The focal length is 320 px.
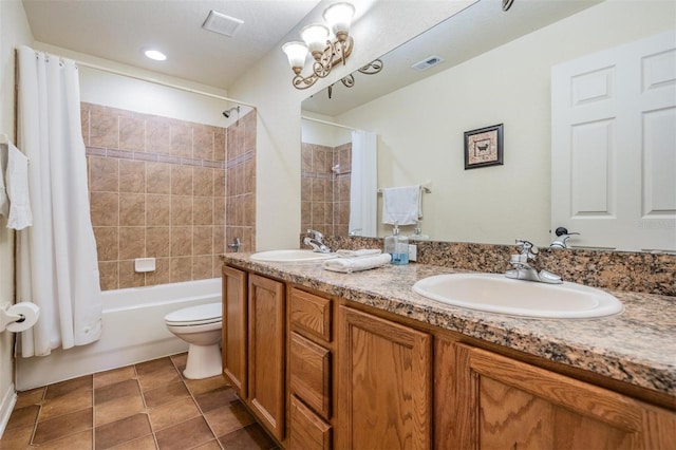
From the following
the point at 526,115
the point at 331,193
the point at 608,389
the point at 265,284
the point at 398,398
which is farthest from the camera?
the point at 331,193

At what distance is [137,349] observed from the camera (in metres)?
2.34

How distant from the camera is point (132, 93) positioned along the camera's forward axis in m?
2.68

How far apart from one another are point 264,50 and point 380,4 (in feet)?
3.90

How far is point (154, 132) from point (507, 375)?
3118 millimetres

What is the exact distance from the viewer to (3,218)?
163 cm

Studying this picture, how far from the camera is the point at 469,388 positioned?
0.66 m

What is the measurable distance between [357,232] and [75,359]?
6.74 feet

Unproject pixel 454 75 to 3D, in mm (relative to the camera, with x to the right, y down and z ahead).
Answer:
(482, -618, 1314)

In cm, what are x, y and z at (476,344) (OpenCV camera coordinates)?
(29, 25, 65)

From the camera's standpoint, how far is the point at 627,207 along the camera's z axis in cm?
90

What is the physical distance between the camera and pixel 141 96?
8.92 feet

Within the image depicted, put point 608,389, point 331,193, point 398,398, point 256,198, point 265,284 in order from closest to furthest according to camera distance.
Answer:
1. point 608,389
2. point 398,398
3. point 265,284
4. point 331,193
5. point 256,198

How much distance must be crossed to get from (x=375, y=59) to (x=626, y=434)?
1603 millimetres

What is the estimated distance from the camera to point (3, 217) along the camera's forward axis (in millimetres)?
1620

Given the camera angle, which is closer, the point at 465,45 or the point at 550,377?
the point at 550,377

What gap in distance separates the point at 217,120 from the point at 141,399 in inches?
95.0

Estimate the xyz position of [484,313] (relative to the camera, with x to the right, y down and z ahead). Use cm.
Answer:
(31, 19, 68)

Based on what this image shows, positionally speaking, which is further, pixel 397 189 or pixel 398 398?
pixel 397 189

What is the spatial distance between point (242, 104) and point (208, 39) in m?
0.47

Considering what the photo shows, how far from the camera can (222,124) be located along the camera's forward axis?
3.17 meters

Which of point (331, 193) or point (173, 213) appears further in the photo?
point (173, 213)

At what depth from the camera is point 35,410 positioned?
1.73 meters
